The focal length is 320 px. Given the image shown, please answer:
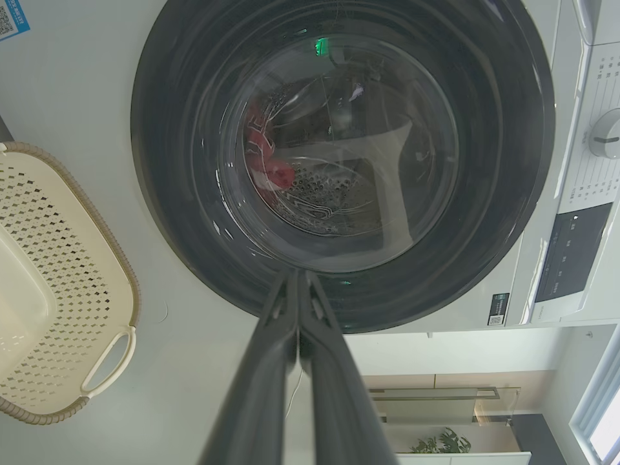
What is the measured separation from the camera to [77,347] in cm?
37.9

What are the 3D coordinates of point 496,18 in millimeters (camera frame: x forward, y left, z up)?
(240, -146, 168)

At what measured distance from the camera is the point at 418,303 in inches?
14.78

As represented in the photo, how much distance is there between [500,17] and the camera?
239 millimetres

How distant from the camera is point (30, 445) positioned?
0.420 metres

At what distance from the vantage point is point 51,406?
312 millimetres

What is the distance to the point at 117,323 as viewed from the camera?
394mm

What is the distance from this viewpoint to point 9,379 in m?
0.333

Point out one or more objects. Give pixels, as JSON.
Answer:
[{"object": "control panel", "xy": [574, 252]}]

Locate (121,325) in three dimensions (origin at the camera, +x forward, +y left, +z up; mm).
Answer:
(392, 238, -118)

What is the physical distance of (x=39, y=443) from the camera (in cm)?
43.4
